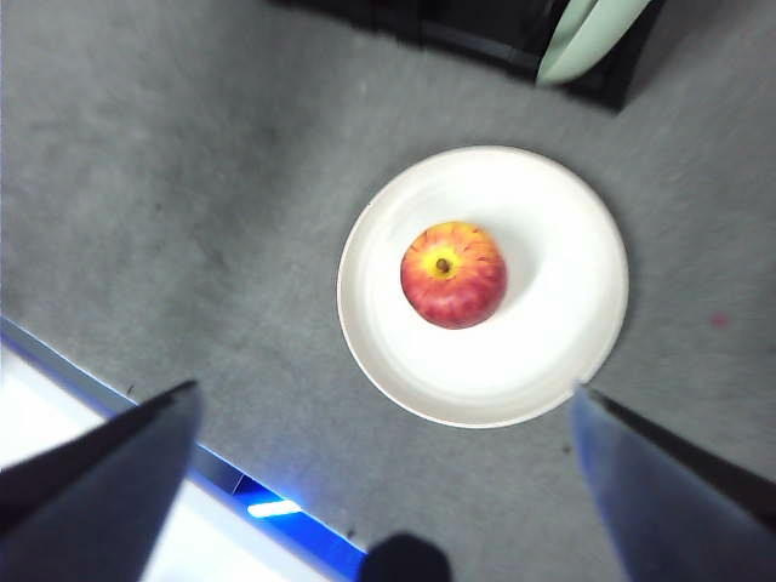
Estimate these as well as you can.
lateral offset of the apple located at [454, 269] from the gripper fingers? Answer in a sentence. -> It's 3.7 cm to the right.
Advance the TCP 9 cm along its approach direction: would it remain short of the apple located at [454, 269]? -> Yep
